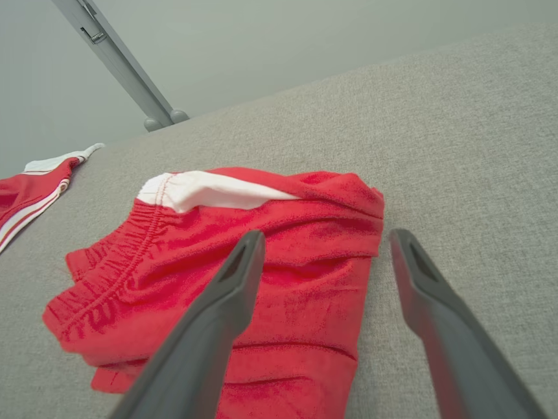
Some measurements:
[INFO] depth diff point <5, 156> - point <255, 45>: 306 mm.
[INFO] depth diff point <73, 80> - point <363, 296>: 565 mm.
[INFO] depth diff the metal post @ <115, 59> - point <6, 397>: 438 mm.
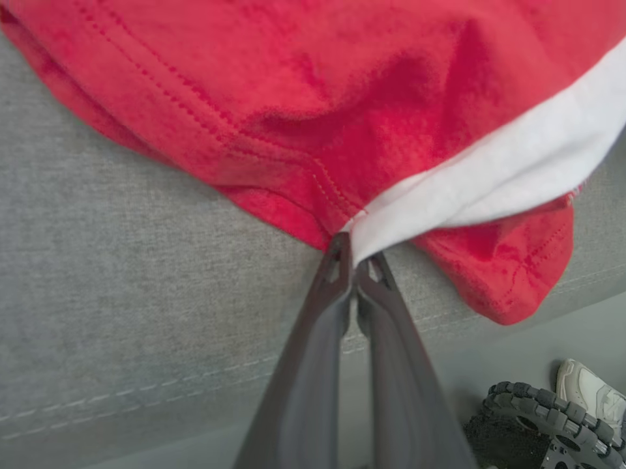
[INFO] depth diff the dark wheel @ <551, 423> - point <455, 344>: 210 mm.
